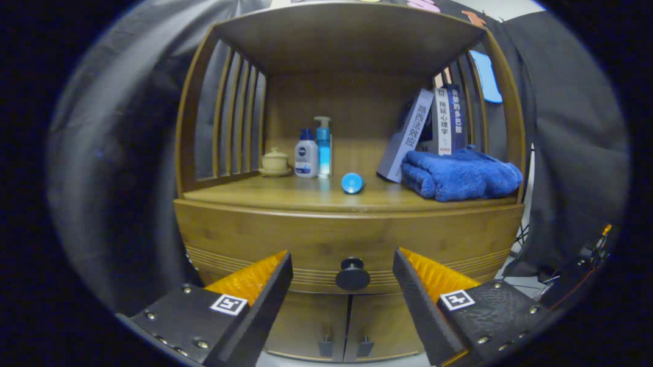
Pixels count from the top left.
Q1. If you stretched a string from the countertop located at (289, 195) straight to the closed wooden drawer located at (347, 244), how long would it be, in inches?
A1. 4.8 inches.

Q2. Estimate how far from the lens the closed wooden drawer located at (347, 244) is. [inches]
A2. 8.7 inches.

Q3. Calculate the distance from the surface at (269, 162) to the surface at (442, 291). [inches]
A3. 18.8 inches.

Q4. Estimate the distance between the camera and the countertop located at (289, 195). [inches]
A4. 11.5 inches.

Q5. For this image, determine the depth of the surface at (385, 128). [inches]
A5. 21.7 inches.

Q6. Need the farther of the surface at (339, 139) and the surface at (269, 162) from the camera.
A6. The surface at (339, 139).

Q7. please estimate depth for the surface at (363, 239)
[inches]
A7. 8.6 inches.

